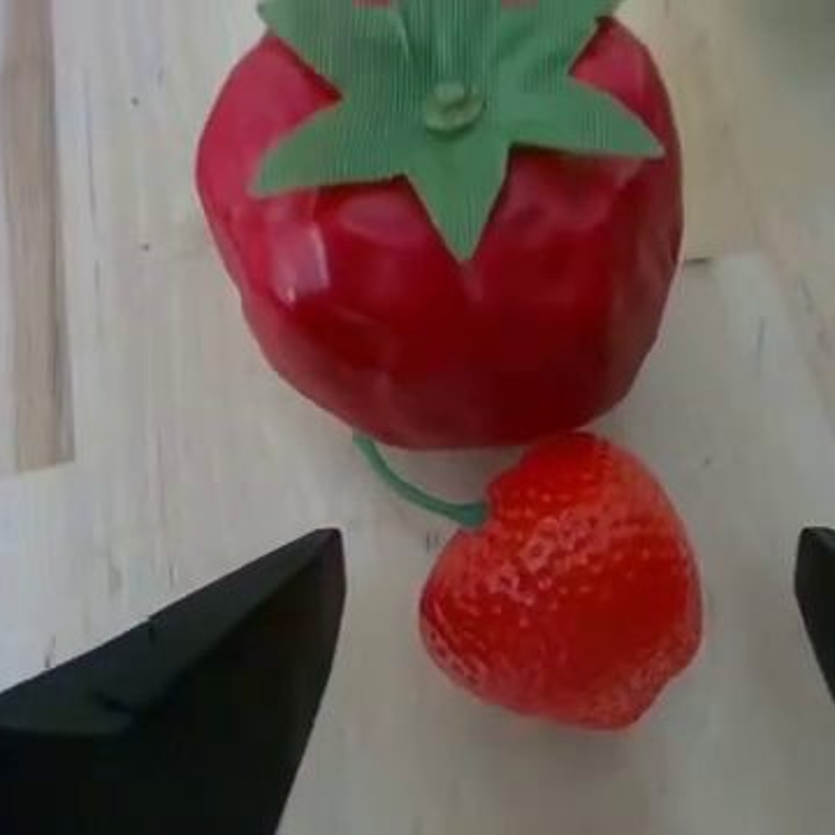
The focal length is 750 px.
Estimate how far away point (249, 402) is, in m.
0.135
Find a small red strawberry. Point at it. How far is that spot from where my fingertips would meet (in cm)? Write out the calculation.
Where the fingertips would meet: pixel (577, 556), depth ≈ 11.0 cm
Small red strawberry: pixel (564, 581), depth ≈ 9.3 cm
Forward = object depth - fingertip depth = 9.3 - 11.0 = -1.7 cm
Right of the fingertips ≈ -0.3 cm
Down from the fingertips ≈ 0.0 cm
Total distance = √(forward² + right² + down²) = √((-1.7)² + (-0.3)² + 0.0²) = 1.7 cm
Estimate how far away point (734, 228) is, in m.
0.145
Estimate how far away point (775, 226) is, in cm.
14.5
